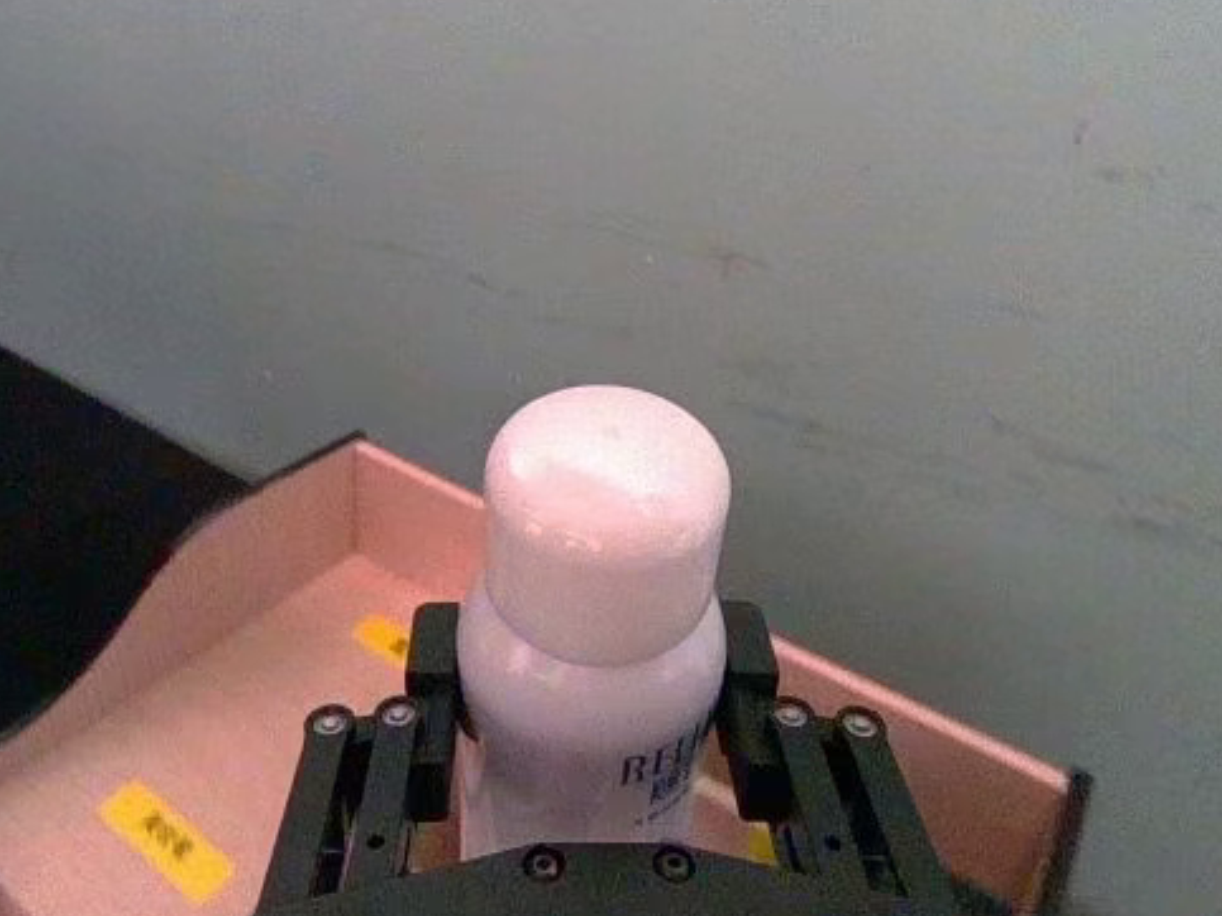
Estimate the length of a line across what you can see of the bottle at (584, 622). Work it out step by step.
Physical span ≈ 3.8 cm
Endpoints: (459, 619), (722, 627)
Apparent span = √((722 - 459)² + (627 - 619)²) = 263 px
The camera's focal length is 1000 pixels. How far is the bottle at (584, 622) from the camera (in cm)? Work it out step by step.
Distance = focal length × physical span / apparent span = 1000 × 3.8 / 263 = 14.4 cm
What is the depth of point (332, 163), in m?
0.492
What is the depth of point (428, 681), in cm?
14.6
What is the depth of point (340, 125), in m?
0.480
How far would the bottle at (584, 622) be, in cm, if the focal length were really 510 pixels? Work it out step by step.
Distance = focal length × physical span / apparent span = 510 × 3.8 / 263 = 7.4 cm
